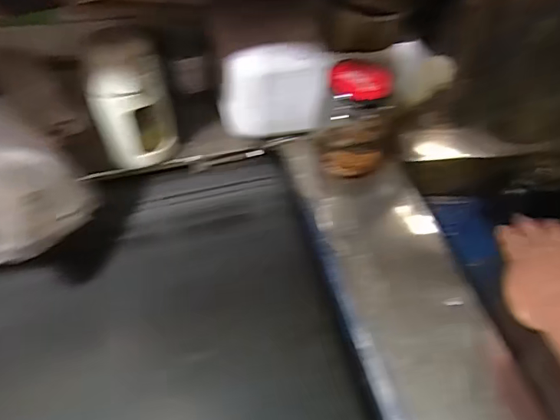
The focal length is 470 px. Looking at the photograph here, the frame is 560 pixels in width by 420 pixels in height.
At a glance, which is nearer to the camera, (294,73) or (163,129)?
(294,73)

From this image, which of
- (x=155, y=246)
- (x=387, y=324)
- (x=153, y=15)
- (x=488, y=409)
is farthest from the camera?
(x=153, y=15)

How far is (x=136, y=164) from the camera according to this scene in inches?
22.03

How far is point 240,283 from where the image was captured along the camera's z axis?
49.6 centimetres

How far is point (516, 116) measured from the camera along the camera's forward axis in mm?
536

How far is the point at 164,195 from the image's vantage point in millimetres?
583

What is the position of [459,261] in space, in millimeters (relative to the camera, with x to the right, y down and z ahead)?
(197, 57, 515)

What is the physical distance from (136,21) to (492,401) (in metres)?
0.599

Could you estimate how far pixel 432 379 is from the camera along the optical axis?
16.54 inches

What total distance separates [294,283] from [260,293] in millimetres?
38

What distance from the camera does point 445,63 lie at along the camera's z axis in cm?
58.0

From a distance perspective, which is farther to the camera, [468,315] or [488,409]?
[468,315]

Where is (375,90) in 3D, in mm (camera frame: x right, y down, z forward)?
(100, -126, 493)

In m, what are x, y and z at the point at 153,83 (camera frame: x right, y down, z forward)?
(-0.140, -0.140, 0.522)

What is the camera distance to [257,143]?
599mm

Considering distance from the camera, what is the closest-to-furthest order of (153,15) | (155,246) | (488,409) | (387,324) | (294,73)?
(488,409), (387,324), (294,73), (155,246), (153,15)

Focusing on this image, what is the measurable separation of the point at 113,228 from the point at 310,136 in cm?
25.6

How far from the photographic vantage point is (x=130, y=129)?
21.02 inches

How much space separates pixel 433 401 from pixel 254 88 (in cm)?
37.6

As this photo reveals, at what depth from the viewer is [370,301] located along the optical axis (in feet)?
1.552

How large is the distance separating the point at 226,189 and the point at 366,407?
0.307 meters

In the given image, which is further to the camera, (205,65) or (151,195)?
(205,65)

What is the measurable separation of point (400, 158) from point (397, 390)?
11.50 inches
